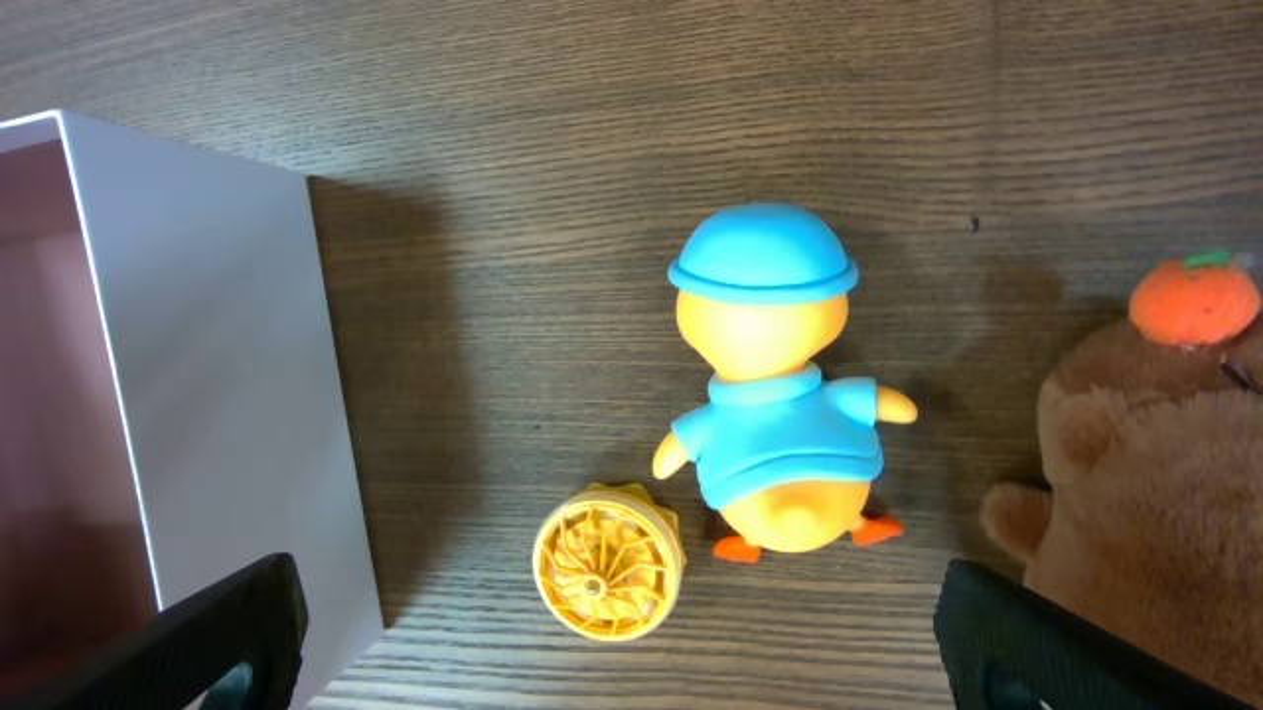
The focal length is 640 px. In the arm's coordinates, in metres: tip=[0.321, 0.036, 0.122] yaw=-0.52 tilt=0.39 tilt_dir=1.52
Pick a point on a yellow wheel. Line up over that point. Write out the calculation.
Yellow wheel: at (606, 541)
Spot straight below the gripper: (689, 441)
Offset right in the image ≈ -0.028 m
Offset up in the image ≈ -0.038 m
Image right, in the arm's axes = (cos(yaw), sin(yaw)) = (cos(-0.52), sin(-0.52)) = (0.868, -0.497)
Image up, in the arm's axes = (-sin(yaw), cos(yaw)) = (0.497, 0.868)
Move = offset right · image right + offset up · image up = -0.028 · (0.868, -0.497) + (-0.038) · (0.497, 0.868) = (-0.043, -0.019) m
Goal = tip + move = (0.321, 0.036) + (-0.043, -0.019) = (0.278, 0.017) m
Distance to move = √((-0.043)² + (-0.019)²) = 0.047 m
Lined up before moving (within 0.02 m)? 0.047 ≥ 0.02, so no
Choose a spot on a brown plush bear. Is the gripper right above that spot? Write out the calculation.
Brown plush bear: at (1137, 541)
Spot straight below the gripper: (689, 441)
Offset right in the image ≈ 0.106 m
Offset up in the image ≈ -0.013 m
Image right, in the arm's axes = (cos(yaw), sin(yaw)) = (cos(-0.52), sin(-0.52)) = (0.868, -0.497)
Image up, in the arm's axes = (-sin(yaw), cos(yaw)) = (0.497, 0.868)
Move = offset right · image right + offset up · image up = 0.106 · (0.868, -0.497) + (-0.013) · (0.497, 0.868) = (0.086, -0.064) m
Goal = tip + move = (0.321, 0.036) + (0.086, -0.064) = (0.407, -0.028) m
Distance to move = √(0.086² + (-0.064)²) = 0.107 m
Lined up (within 0.02 m)? 0.107 ≥ 0.02, so no
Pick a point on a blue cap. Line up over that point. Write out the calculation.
Blue cap: at (764, 257)
Spot straight below the gripper: (689, 441)
Offset right in the image ≈ 0.021 m
Offset up in the image ≈ 0.054 m
Image right, in the arm's axes = (cos(yaw), sin(yaw)) = (cos(-0.52), sin(-0.52)) = (0.868, -0.497)
Image up, in the arm's axes = (-sin(yaw), cos(yaw)) = (0.497, 0.868)
Move = offset right · image right + offset up · image up = 0.021 · (0.868, -0.497) + 0.054 · (0.497, 0.868) = (0.045, 0.036) m
Goal = tip + move = (0.321, 0.036) + (0.045, 0.036) = (0.366, 0.072) m
Distance to move = √(0.045² + 0.036²) = 0.058 m
Lined up before moving (within 0.02 m)? 0.058 ≥ 0.02, so no
